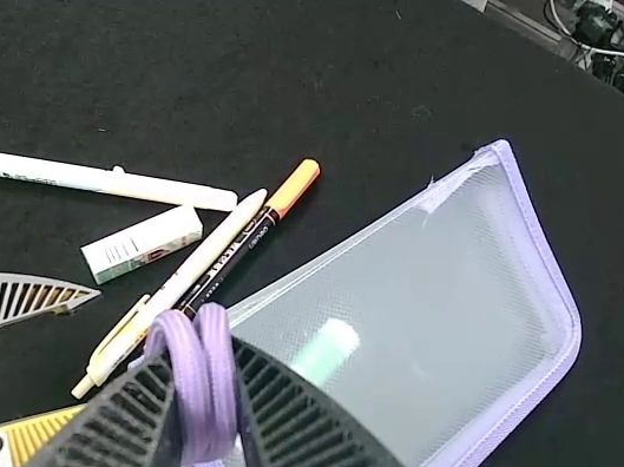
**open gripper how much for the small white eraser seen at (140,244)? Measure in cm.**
2.0 cm

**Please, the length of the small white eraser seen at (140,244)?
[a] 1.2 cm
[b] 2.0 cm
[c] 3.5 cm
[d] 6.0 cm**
[d] 6.0 cm

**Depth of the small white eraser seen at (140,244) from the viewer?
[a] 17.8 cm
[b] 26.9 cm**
[b] 26.9 cm

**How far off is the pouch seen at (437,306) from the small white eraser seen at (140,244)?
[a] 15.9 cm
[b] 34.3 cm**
[a] 15.9 cm

